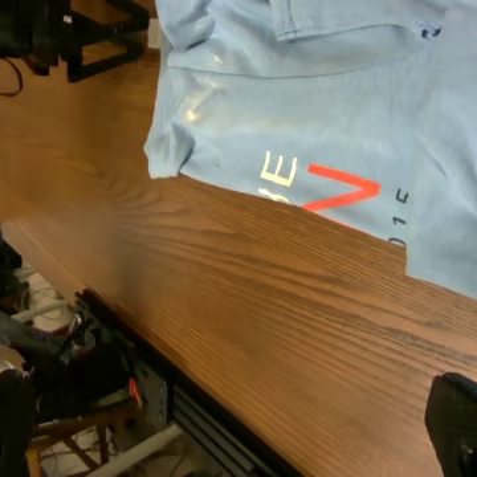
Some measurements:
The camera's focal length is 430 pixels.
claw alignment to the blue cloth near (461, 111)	right by 12 cm / up by 4 cm
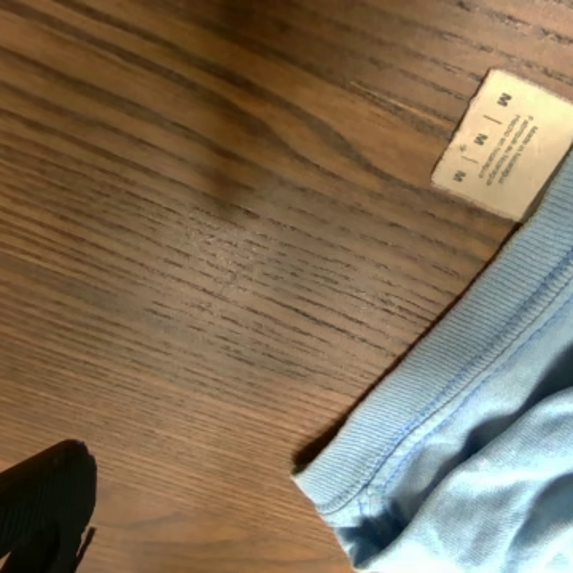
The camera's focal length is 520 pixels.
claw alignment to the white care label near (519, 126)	right by 4 cm / up by 6 cm
